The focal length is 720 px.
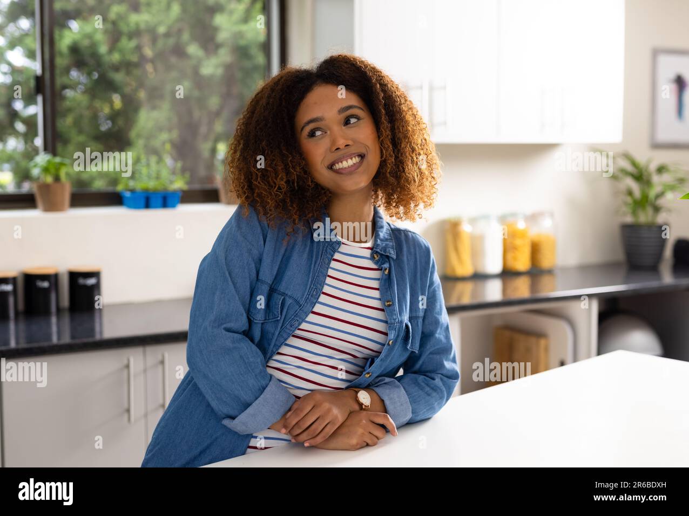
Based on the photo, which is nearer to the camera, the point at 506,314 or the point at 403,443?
the point at 403,443

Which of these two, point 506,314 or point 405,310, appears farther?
point 506,314

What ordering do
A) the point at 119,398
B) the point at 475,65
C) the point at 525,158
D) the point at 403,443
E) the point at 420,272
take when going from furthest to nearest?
1. the point at 525,158
2. the point at 475,65
3. the point at 119,398
4. the point at 420,272
5. the point at 403,443

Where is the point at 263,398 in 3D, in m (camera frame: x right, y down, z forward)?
(-0.14, 0.24, 1.21)

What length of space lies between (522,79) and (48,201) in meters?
1.87

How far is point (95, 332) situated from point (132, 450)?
0.35 meters

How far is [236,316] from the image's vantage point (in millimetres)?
1233

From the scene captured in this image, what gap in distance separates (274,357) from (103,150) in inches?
67.1

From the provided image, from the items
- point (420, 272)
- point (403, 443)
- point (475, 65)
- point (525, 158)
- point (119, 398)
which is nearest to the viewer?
point (403, 443)

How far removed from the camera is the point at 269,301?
1.31 metres

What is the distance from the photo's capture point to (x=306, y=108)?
1370 mm

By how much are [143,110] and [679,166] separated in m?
2.70

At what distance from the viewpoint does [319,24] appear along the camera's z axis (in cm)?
277

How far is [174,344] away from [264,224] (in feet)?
3.01

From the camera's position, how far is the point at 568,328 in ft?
9.35

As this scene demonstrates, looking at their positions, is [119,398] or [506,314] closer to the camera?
[119,398]

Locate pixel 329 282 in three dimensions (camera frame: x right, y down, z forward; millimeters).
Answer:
(-28, 45, 1344)

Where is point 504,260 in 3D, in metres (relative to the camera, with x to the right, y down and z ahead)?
(0.71, 0.01, 3.21)

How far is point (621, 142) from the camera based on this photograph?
3598 millimetres

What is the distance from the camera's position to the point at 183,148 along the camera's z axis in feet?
9.39

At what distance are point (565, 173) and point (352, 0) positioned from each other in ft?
4.80

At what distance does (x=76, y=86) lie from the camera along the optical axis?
2.65 meters

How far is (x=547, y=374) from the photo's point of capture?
157cm
